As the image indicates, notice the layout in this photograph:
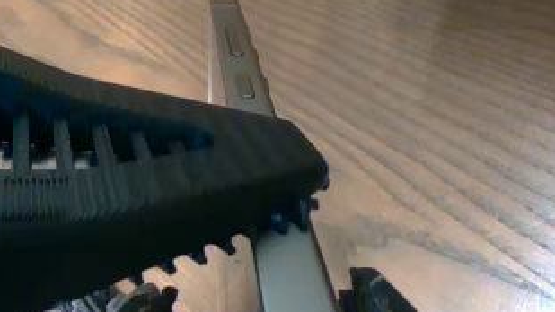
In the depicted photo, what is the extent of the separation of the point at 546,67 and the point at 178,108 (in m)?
0.153

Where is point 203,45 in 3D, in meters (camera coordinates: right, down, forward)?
(-0.043, -0.065, 0.336)

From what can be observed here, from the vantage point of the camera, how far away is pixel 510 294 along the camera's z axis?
0.704 feet

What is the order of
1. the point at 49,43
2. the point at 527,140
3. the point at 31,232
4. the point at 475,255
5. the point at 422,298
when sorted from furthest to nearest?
the point at 49,43, the point at 422,298, the point at 475,255, the point at 527,140, the point at 31,232

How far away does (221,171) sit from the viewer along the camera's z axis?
6.9 centimetres

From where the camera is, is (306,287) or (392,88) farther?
(392,88)

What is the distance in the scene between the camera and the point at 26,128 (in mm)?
72

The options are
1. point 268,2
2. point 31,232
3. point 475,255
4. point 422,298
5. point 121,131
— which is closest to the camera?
point 31,232

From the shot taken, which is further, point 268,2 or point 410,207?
point 268,2

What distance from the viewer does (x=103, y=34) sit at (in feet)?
1.431

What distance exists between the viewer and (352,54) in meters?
0.253

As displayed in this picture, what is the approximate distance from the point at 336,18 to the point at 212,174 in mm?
202

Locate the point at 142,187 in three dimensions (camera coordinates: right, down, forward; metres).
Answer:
(-0.014, 0.003, 0.061)

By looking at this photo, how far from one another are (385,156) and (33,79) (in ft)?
0.627

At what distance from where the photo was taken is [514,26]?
0.199m

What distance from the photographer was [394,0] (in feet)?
0.764

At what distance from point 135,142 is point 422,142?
0.573ft

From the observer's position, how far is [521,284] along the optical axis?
21.1 centimetres

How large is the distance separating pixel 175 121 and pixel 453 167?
16.8cm

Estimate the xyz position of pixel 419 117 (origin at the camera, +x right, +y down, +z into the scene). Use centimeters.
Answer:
(5.5, -1.6, 23.2)

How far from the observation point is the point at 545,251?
203 millimetres

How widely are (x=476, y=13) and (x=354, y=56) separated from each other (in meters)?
0.059

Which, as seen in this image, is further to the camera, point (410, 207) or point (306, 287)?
point (410, 207)
